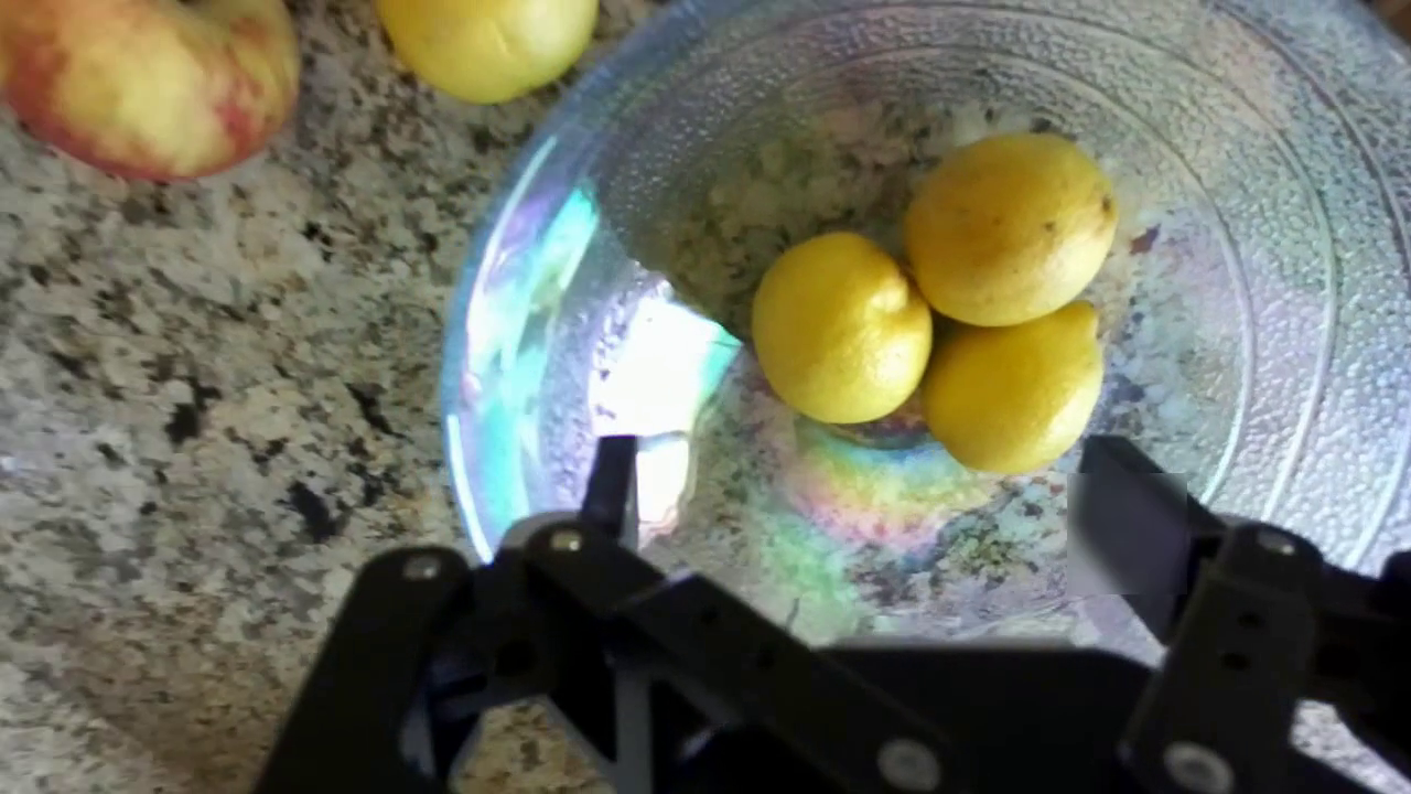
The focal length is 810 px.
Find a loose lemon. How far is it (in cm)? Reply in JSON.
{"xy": [492, 44], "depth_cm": 23.8}
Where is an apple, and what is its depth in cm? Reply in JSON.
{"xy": [154, 84], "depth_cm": 22.5}
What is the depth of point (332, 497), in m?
0.372
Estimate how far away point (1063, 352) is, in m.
0.266
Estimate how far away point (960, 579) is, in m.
0.367
